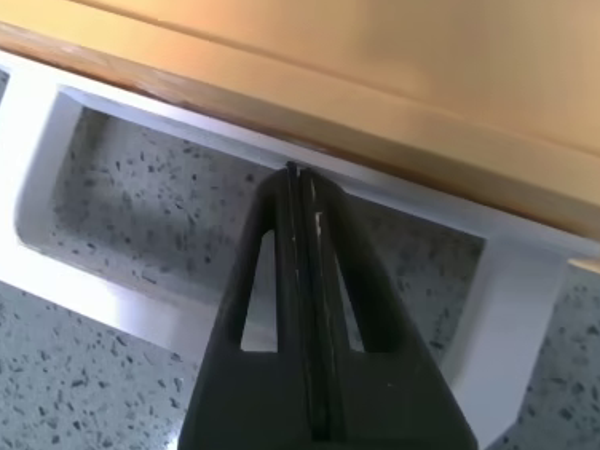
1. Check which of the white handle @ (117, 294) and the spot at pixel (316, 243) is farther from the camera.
The white handle @ (117, 294)
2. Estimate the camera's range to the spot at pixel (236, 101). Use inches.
3.8 in
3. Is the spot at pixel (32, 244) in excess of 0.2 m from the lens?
No
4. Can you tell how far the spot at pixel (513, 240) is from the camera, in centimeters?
11.9 cm
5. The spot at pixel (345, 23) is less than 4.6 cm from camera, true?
No
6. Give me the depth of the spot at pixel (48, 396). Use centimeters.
16.7 cm
